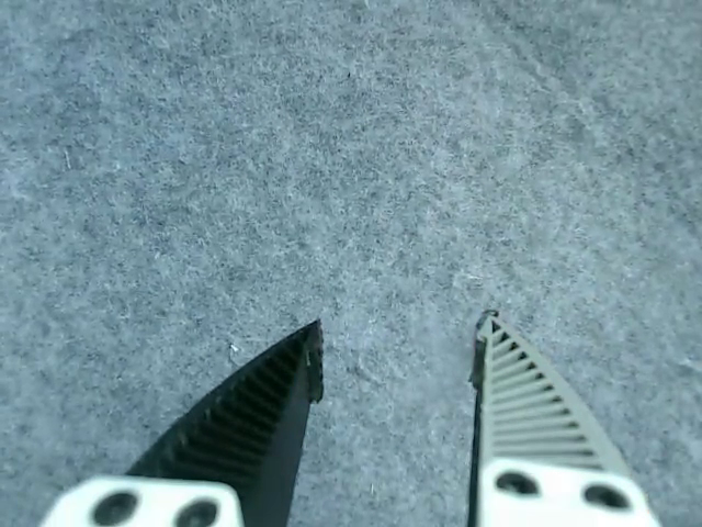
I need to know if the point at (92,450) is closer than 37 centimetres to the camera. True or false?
True.
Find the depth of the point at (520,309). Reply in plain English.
Along the camera's viewing axis, the point at (520,309) is 18.4 centimetres out.
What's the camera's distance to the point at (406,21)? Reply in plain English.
Measured from the camera, the point at (406,21) is 18.0 centimetres away.
